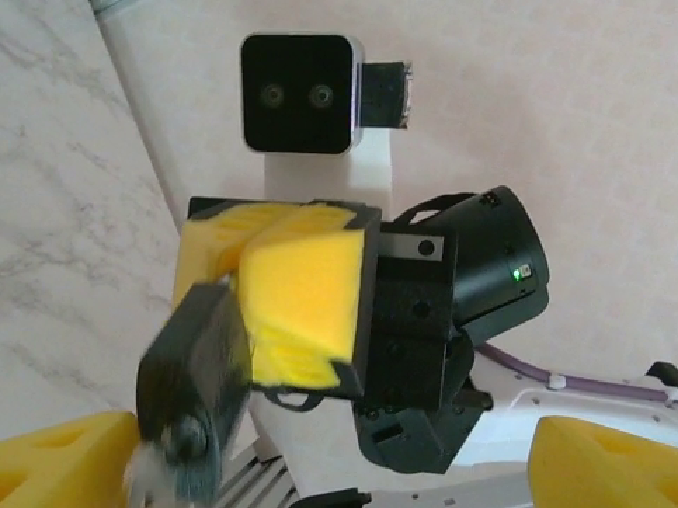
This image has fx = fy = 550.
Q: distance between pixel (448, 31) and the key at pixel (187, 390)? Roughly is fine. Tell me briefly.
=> That's roughly 776 mm.
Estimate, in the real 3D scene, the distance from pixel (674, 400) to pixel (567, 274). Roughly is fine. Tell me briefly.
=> 362 mm
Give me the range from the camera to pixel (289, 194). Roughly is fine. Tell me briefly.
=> 214 mm from the camera.
